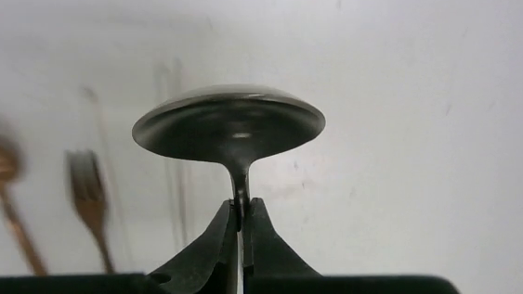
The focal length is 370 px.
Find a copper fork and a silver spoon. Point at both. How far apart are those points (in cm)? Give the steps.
Copper fork: pixel (90, 202), depth ~ 27.0 cm
Silver spoon: pixel (232, 126), depth ~ 11.5 cm
Offset across the image ~ 12.3 cm
Depth offset = 27.0 - 11.5 = 15.5 cm
Total distance = sqrt(offset across the image**2 + depth offset**2) = sqrt(12.3**2 + 15.5**2) = 19.8 cm
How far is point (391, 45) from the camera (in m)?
0.27
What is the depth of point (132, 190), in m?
0.28
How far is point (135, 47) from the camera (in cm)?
23.8
